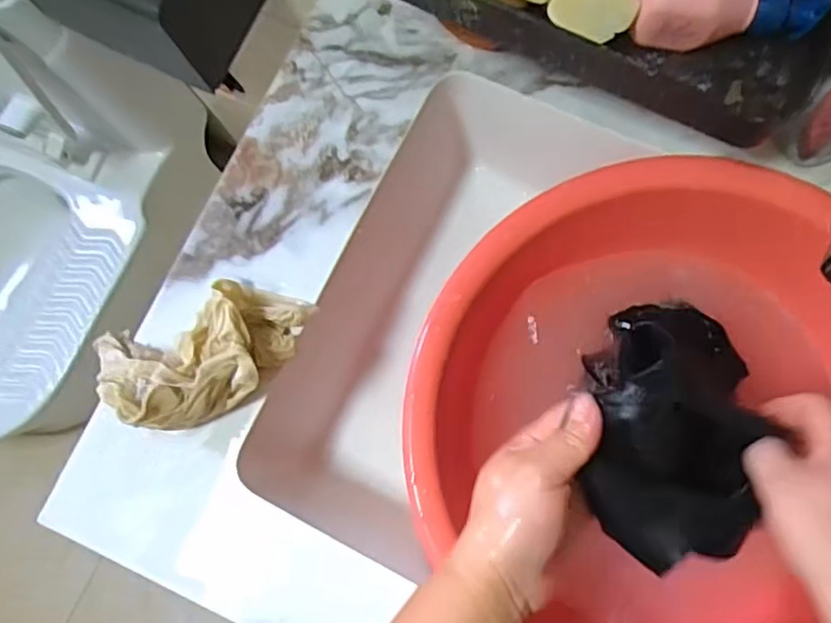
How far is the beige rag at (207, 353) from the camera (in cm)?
38.4
